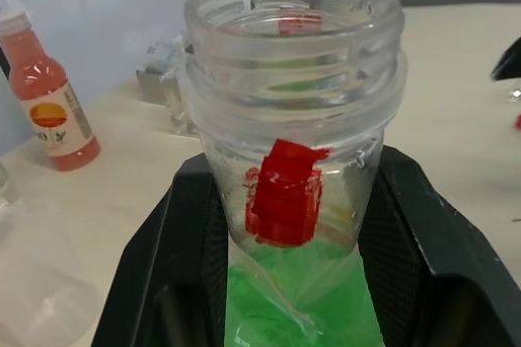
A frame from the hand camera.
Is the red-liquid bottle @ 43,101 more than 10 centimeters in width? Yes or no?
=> no
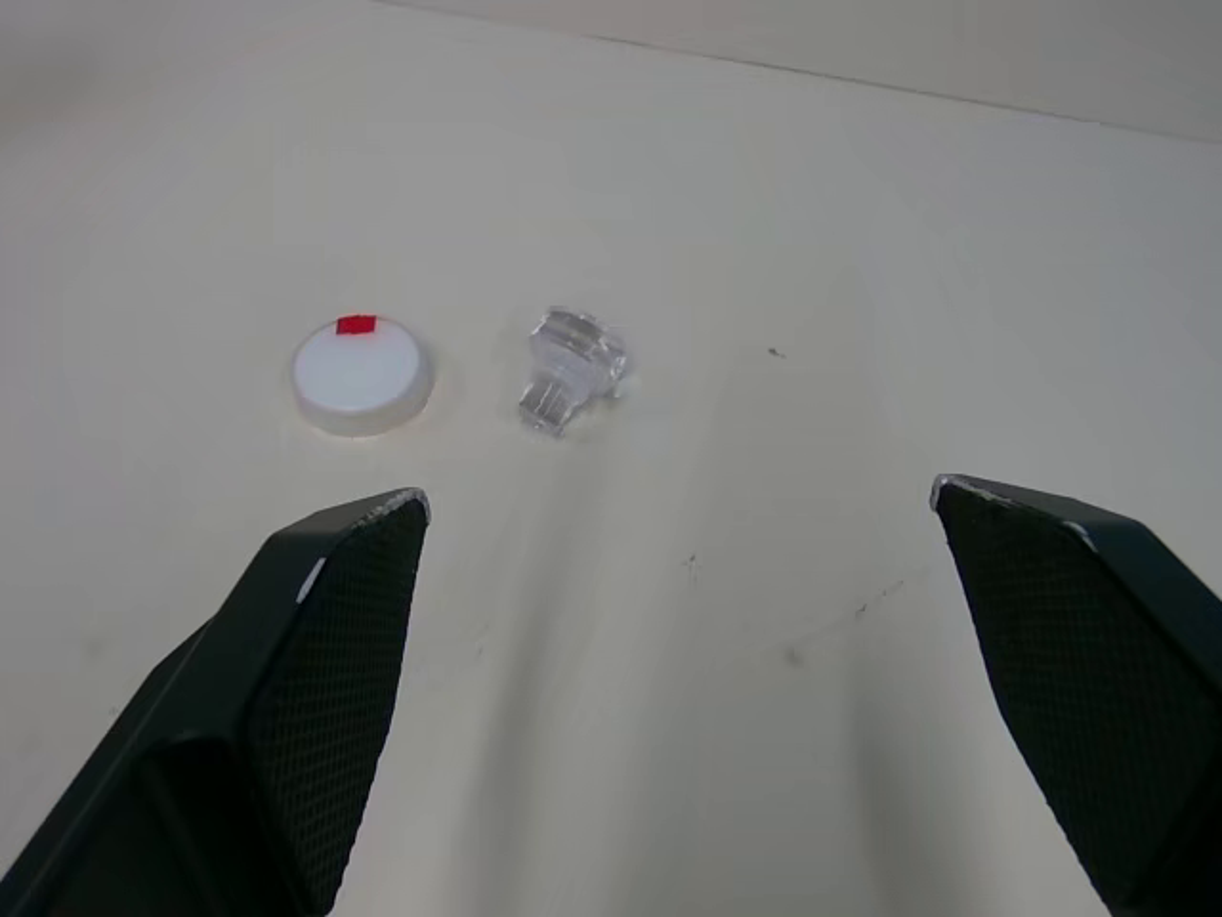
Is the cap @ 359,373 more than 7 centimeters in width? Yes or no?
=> no
